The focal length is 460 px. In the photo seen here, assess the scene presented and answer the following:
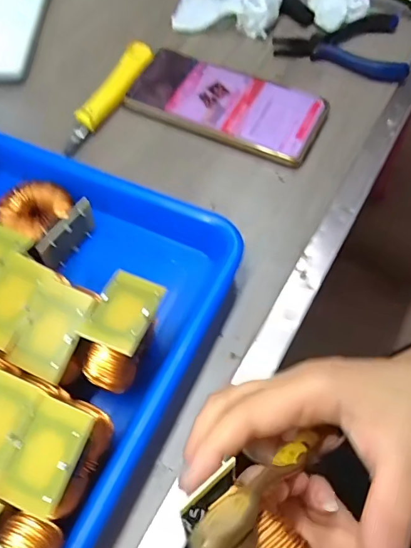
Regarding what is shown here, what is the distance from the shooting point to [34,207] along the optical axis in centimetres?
31.7

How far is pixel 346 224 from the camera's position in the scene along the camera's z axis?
0.356 meters

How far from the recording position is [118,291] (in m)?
0.254

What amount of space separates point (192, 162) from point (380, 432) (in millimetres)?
266

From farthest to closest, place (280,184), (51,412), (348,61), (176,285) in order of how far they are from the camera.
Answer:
1. (348,61)
2. (280,184)
3. (176,285)
4. (51,412)

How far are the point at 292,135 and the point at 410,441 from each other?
0.874ft

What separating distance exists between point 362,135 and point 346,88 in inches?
2.20

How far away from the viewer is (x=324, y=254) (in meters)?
0.338

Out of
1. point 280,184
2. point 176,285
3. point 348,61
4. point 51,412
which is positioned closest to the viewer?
point 51,412

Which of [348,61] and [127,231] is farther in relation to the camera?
[348,61]

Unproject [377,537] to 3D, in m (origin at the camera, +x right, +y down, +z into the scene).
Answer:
(0.066, 0.101, 0.169)

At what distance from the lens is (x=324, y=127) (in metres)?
0.406

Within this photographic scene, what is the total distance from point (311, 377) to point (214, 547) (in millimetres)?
95

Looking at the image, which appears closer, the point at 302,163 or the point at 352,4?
the point at 302,163

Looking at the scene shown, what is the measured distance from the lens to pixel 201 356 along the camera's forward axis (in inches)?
11.66

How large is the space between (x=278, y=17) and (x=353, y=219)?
241mm

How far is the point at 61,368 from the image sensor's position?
9.17 inches

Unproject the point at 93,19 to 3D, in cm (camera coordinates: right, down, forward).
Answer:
(-11.1, -24.7, 47.2)

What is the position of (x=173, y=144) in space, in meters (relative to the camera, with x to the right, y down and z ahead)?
(-0.028, -0.106, 0.395)

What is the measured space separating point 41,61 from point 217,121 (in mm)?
184

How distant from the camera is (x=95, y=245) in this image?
33.4 cm

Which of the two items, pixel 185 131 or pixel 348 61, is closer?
pixel 185 131

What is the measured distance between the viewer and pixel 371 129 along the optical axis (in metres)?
0.412
